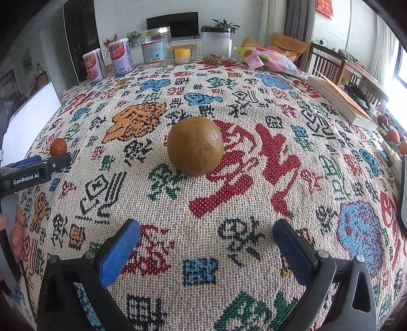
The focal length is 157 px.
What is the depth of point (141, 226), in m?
0.110
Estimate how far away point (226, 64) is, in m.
0.356
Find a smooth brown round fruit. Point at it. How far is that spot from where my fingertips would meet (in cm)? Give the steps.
Where the fingertips would meet: at (207, 218), depth ≈ 12.9 cm
Smooth brown round fruit: at (195, 146), depth ≈ 11.1 cm
Forward = object depth − fingertip depth = 11.1 − 12.9 = -1.8 cm
Right of the fingertips ≈ -0.8 cm
Down from the fingertips ≈ -5.7 cm
Total distance = √(forward² + right² + down²) = √((-1.8)² + (-0.8)² + (-5.7)²) = 6.0 cm
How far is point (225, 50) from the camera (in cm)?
32.0
